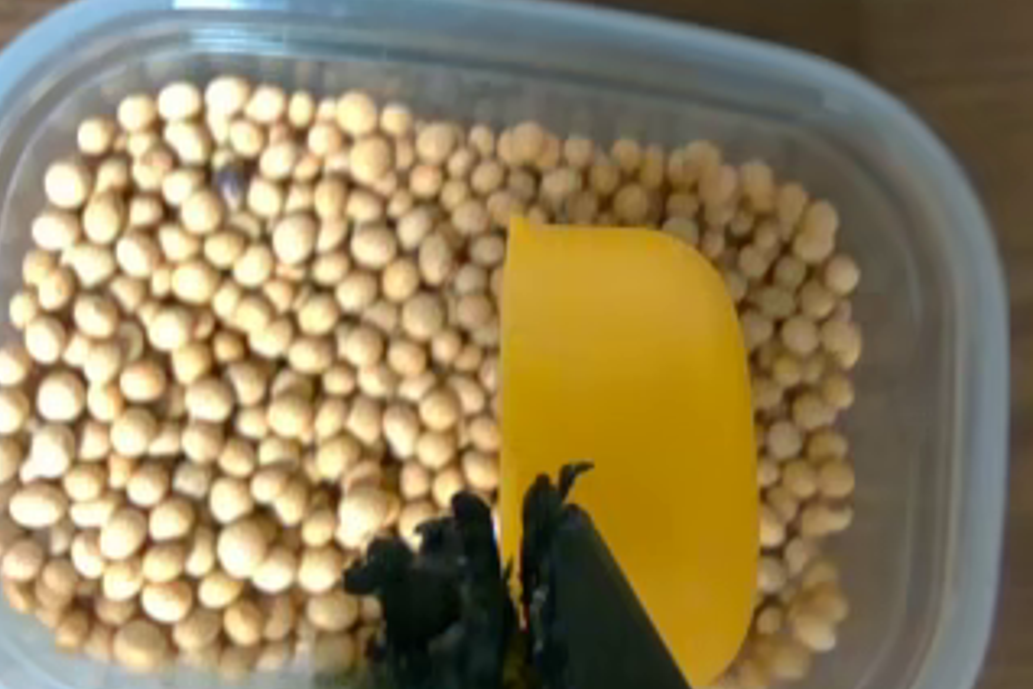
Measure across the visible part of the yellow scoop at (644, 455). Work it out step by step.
Actual size ≈ 3.0 cm
Edges: (501, 455), (755, 455)
Size in the image = 755 - 501 = 254 px
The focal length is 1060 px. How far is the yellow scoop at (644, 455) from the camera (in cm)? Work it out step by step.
Depth = focal length × actual size / size in the image = 1060 × 3.0 / 254 = 12.5 cm
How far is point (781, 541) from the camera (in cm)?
17.6
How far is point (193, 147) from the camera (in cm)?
16.4
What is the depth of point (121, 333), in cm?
16.0
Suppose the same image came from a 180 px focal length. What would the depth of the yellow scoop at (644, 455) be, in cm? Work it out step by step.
Depth = focal length × actual size / size in the image = 180 × 3.0 / 254 = 2.1 cm
